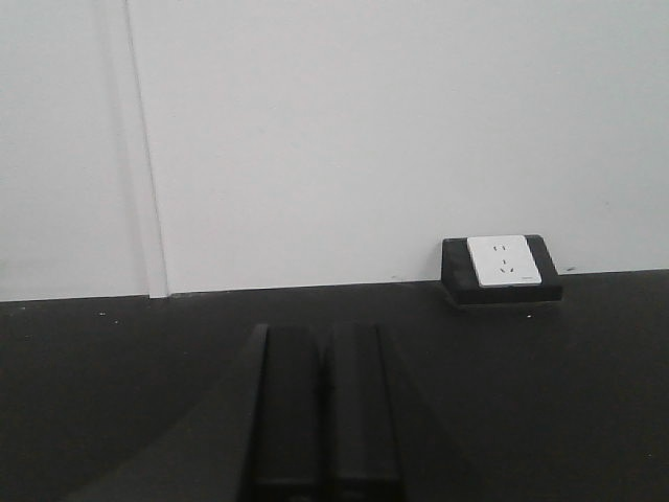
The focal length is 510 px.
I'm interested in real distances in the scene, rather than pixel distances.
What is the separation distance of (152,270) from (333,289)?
27.0 centimetres

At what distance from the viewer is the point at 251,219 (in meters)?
0.751

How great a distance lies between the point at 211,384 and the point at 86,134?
0.391 m

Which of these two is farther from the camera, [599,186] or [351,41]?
[599,186]

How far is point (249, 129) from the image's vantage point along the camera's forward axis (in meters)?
0.714

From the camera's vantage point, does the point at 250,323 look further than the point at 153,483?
Yes

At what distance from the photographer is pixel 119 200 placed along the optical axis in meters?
0.735

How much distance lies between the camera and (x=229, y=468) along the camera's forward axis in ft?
0.223

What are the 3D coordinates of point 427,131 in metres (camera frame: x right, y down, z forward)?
(0.145, -0.136, 0.723)

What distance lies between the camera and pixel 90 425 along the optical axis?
1.635 ft

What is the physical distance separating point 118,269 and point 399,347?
428 millimetres

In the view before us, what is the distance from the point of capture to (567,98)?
0.717 metres

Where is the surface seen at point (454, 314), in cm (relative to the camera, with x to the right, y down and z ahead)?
(17.4, 11.4, 68.6)

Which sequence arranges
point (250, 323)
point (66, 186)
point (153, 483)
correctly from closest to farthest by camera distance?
point (153, 483)
point (250, 323)
point (66, 186)

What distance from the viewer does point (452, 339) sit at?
0.623 metres

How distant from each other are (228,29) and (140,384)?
1.474 feet

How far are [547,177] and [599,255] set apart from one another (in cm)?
15.5

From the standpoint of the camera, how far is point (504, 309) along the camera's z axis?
69.4 centimetres

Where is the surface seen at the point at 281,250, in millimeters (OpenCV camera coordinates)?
(-61, 32, 766)

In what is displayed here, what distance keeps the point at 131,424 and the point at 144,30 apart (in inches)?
18.91

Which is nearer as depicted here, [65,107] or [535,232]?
[65,107]

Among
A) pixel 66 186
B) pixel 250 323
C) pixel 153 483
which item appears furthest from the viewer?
pixel 66 186

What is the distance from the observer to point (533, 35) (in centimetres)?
69.2
